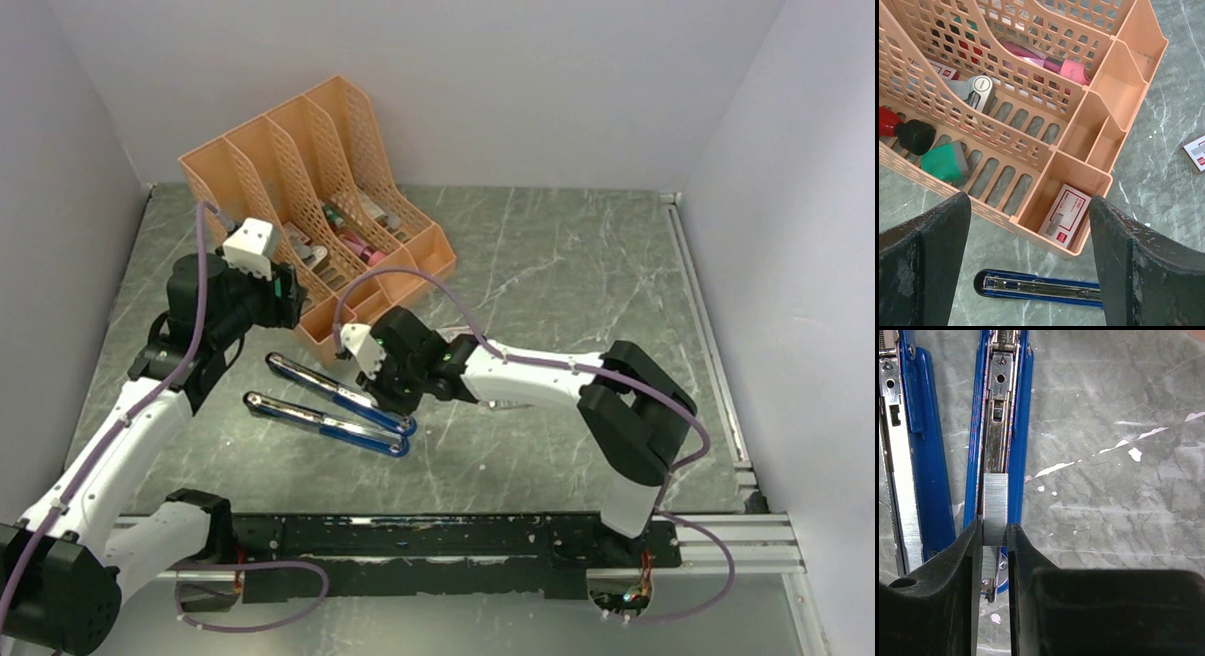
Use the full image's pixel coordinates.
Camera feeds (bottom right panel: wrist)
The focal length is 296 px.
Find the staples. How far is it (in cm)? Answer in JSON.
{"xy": [995, 499], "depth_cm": 15.1}
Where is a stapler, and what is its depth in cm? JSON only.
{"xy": [1018, 432], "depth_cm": 16.7}
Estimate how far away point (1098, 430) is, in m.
0.175
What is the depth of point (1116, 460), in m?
0.178
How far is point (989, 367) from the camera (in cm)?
14.6
